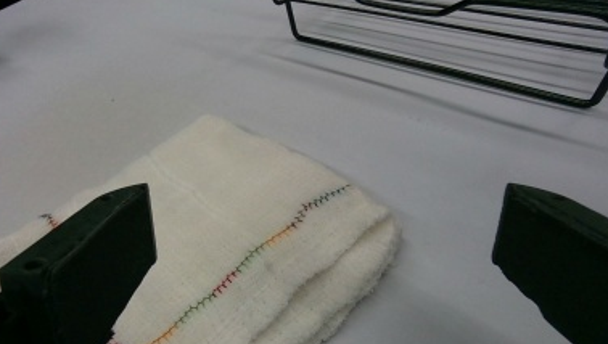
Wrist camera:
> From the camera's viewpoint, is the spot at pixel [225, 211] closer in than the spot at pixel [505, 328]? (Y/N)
N
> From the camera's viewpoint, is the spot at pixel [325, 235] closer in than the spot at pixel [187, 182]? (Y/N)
Y
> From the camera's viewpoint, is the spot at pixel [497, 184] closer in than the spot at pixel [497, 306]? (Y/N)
N
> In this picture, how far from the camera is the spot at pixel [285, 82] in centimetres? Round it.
That's 24 cm.
